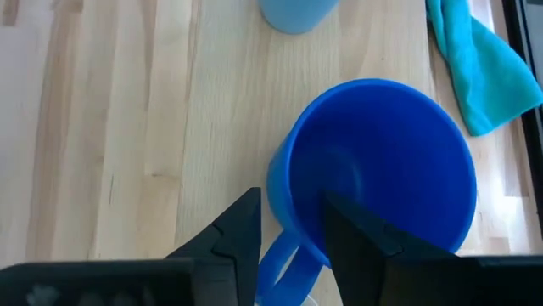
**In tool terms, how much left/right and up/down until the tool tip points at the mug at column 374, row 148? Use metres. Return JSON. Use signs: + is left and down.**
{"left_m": -0.051, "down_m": -0.001}

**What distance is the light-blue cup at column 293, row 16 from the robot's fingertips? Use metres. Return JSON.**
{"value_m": 0.150}

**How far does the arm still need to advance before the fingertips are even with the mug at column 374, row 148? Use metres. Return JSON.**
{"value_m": 0.058}

